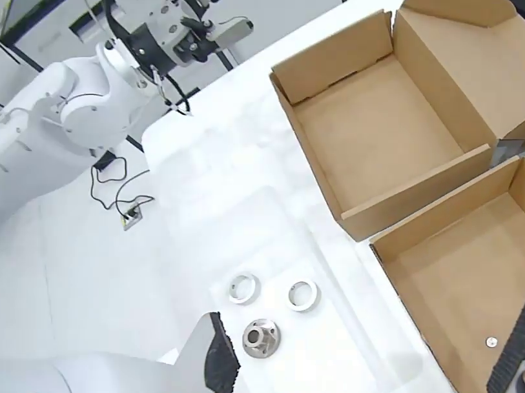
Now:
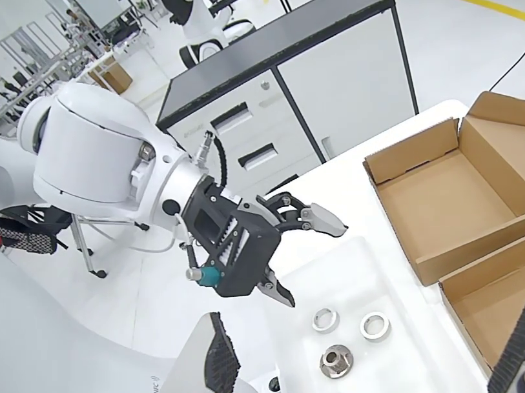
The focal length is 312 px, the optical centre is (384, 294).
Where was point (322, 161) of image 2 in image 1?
[227, 68]
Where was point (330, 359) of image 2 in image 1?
[252, 338]
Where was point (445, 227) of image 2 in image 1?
[378, 165]
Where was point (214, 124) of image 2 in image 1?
[74, 29]
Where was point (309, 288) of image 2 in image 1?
[220, 249]
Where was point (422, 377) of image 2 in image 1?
[358, 352]
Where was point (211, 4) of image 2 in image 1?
out of view
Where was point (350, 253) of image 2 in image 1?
[264, 201]
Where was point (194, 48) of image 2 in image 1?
out of view
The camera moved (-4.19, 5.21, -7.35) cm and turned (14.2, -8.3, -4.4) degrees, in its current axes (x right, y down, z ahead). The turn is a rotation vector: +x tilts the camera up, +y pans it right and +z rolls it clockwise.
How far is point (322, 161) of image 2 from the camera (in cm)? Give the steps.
In image 1: (227, 68)
Lens distortion: too large to triangulate
Estimated depth ≈ 105.3 cm
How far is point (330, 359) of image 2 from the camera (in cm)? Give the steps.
In image 1: (252, 338)
Lens distortion: small
With the camera's turn undone = (252, 338) rotated by (-14.2, 8.3, 4.4) degrees = (290, 408)
Disparity in y = 408 − 359 = 49 px
Pixels from centre = 408 − 294 = 114 px
Depth = (focal length × move down − pixels from centre × move ahead) / disparity = (312 × 5.21 − 114 × (-7.35)) / 49 = (1625.52 − (-837.9)) / 49 = 2463.42 / 49 = 50.3 cm
